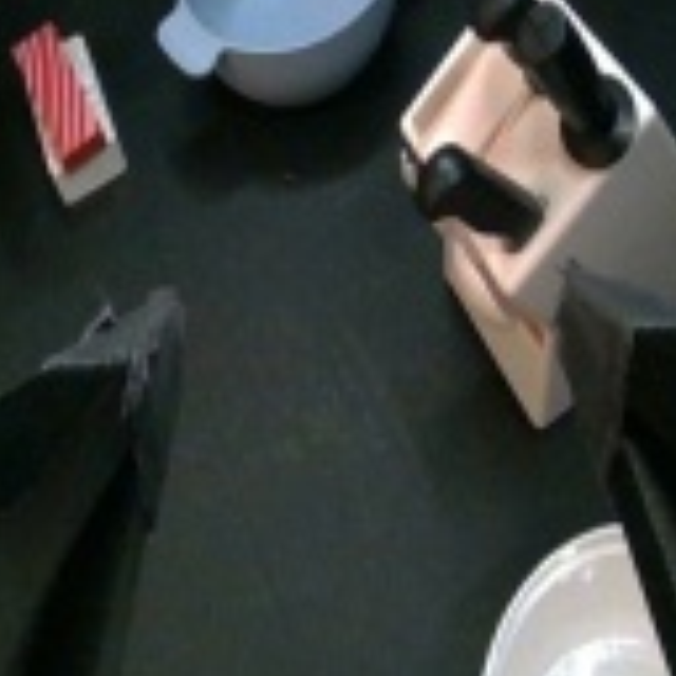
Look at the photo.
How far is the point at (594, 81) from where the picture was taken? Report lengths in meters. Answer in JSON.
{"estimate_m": 0.225}

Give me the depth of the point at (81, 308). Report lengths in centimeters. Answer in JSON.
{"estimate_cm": 40.8}

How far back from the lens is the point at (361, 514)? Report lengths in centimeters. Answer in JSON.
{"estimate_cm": 34.5}

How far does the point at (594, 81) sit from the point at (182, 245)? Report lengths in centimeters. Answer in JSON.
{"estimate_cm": 24.3}

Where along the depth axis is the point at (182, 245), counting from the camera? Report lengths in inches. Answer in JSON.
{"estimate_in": 16.4}

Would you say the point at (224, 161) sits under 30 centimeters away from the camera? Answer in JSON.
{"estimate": false}

